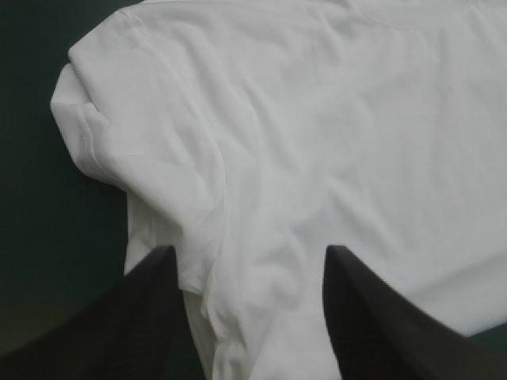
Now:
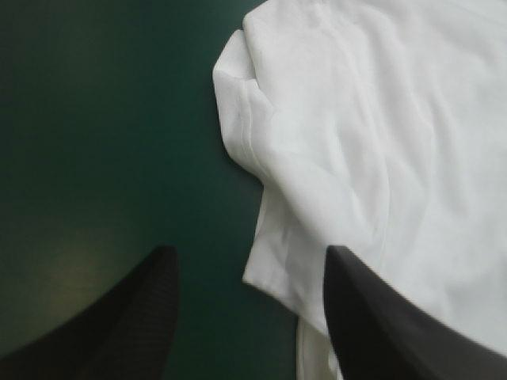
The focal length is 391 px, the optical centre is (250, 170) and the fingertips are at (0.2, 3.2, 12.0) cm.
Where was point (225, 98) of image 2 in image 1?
[66, 124]
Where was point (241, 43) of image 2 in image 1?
[71, 75]
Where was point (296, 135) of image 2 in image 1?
[135, 140]
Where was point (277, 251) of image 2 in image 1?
[147, 241]
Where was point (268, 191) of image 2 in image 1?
[129, 195]
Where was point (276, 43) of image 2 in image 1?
[102, 67]
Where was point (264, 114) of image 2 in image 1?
[101, 129]
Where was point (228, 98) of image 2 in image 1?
[68, 124]
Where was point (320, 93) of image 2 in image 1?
[150, 101]
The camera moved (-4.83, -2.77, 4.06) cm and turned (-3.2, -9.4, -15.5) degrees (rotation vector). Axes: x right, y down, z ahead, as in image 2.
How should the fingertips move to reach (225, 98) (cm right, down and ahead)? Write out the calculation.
Same point in image 1: (66, 124)
Lens distortion: small
Corrected for the turn = (66, 124) rotated by (3.2, 9.4, 15.5) degrees = (158, 68)
Disparity in x = 158 - 225 = -67 px
Pixels from centre = 158 - 250 = -92 px
Depth = (focal length * move right - pixels from centre * move ahead) / disparity = (391 * (-4.83) - (-92) * 4.06) / (-67) = (-1888.53 - (-373.52)) / (-67) = -1515.01 / (-67) = 22.6 cm
Right of the camera = (x - centre x) * depth / focal length = (225 - 250) * 22.6 / 391 = -1.4 cm
Down from the camera = (y - centre y) * depth / focal length = (98 - 170) * 22.6 / 391 = -4.2 cm
From the fingertips = (right, down, depth) - fingertips = (-1.4, -4.2, 22.6) - (0.2, 3.2, 12.0) = (-1.6, -7.4, 10.6) cm
Is that point where the fingertips would close? no
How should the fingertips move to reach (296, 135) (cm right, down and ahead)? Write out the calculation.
Same point in image 1: (135, 140)
Lens distortion: small
Corrected for the turn = (135, 140) rotated by (3.2, 9.4, 15.5) degrees = (215, 99)
Disparity in x = 215 - 296 = -81 px
Pixels from centre = 215 - 250 = -35 px
Depth = (focal length * move right - pixels from centre * move ahead) / disparity = (391 * (-4.83) - (-35) * 4.06) / (-81) = (-1888.53 - (-142.1)) / (-81) = -1746.43 / (-81) = 21.6 cm
Right of the camera = (x - centre x) * depth / focal length = (296 - 250) * 21.6 / 391 = 2.5 cm
Down from the camera = (y - centre y) * depth / focal length = (135 - 170) * 21.6 / 391 = -1.9 cm
From the fingertips = (right, down, depth) - fingertips = (2.5, -1.9, 21.6) - (0.2, 3.2, 12.0) = (2.3, -5.1, 9.6) cm
Is that point where the fingertips would close? no
